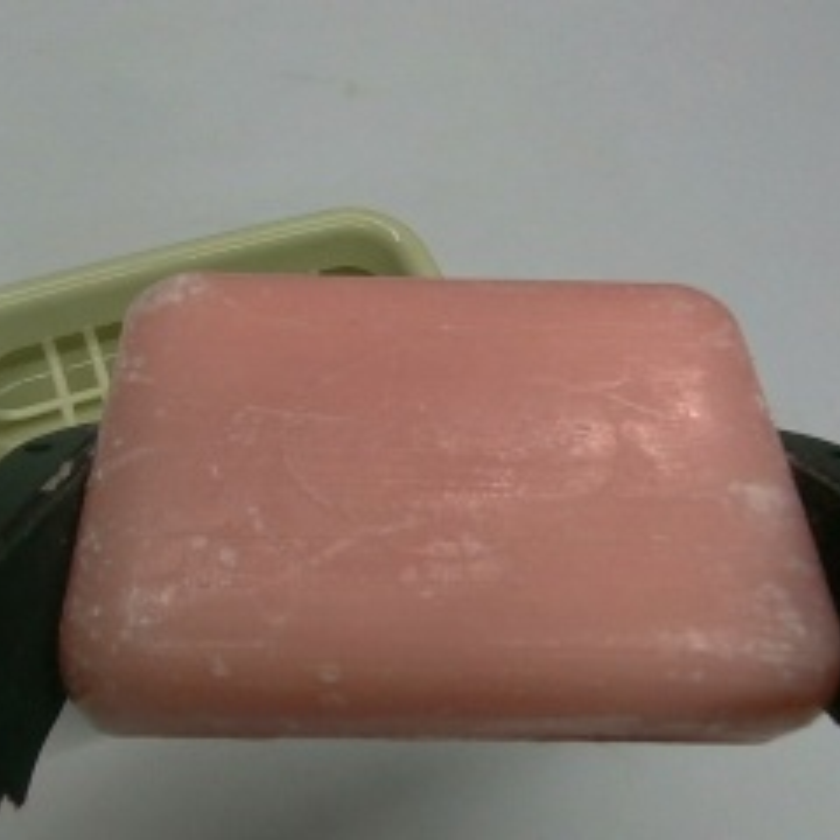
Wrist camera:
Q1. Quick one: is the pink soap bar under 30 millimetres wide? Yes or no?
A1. No.

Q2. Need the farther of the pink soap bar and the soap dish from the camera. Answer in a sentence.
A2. The soap dish is further away.

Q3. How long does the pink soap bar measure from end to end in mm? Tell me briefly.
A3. 71 millimetres, roughly.

